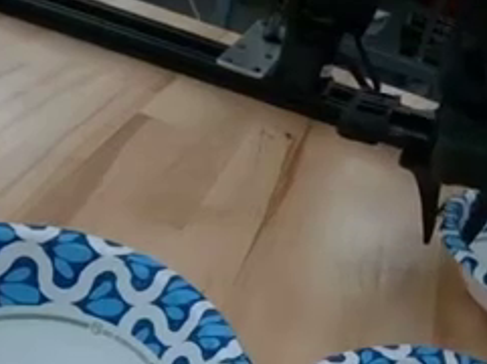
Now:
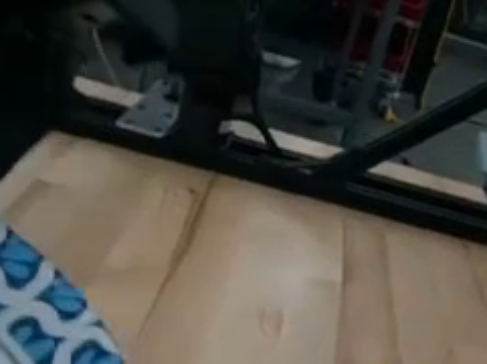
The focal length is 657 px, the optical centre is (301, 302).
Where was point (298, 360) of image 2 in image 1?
[394, 318]
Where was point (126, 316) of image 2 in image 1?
[222, 261]
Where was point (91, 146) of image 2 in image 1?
[190, 83]
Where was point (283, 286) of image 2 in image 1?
[381, 240]
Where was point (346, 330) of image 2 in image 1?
[444, 291]
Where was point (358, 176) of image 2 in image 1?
hidden
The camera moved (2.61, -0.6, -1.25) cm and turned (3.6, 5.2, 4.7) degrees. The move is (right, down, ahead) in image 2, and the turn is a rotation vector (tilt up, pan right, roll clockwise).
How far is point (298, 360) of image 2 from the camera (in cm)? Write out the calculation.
Same point in image 1: (394, 318)
Lens distortion: small
With the camera's turn undone = (394, 318) rotated by (-3.6, -5.2, -4.7) degrees = (337, 354)
Shift in x = 337 - 298 = 39 px
Pixels from centre = 337 - 301 = 36 px
Depth = (focal length · move right - pixels from centre · move ahead) / shift = (657 · 2.61 - 36 · (-1.25)) / 39 = (1714.77 - (-45)) / 39 = 1759.77 / 39 = 45.1 cm
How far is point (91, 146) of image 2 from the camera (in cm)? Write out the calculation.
Same point in image 1: (190, 83)
Lens distortion: small
With the camera's turn undone = (190, 83) rotated by (-3.6, -5.2, -4.7) degrees = (114, 136)
Shift in x = 114 - 91 = 23 px
Pixels from centre = 114 - 301 = -187 px
Depth = (focal length · move right - pixels from centre · move ahead) / shift = (657 · 2.61 - (-187) · (-1.25)) / 23 = (1714.77 - 233.75) / 23 = 1481.02 / 23 = 64.4 cm
